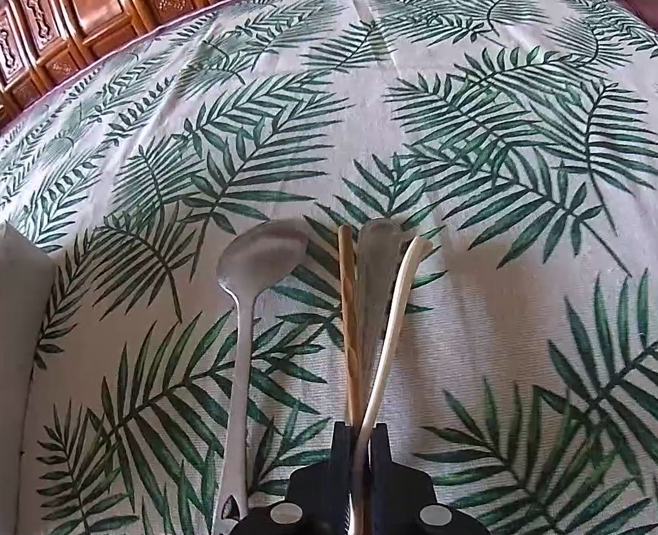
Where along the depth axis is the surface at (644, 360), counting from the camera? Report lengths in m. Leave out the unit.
0.116
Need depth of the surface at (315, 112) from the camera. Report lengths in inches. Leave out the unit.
9.7
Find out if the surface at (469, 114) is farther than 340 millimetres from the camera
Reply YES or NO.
NO
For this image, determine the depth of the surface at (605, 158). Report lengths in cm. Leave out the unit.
17.5
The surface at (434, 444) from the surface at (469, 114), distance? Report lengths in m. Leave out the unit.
0.184
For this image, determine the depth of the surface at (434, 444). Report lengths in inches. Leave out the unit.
4.9
